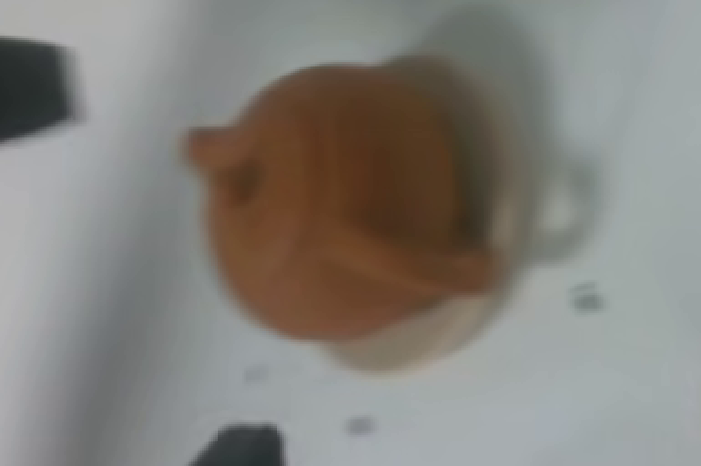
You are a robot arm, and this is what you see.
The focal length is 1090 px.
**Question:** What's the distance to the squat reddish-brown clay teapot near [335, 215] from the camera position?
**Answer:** about 0.306 metres

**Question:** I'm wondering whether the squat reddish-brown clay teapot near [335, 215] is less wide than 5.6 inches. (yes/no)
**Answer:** yes

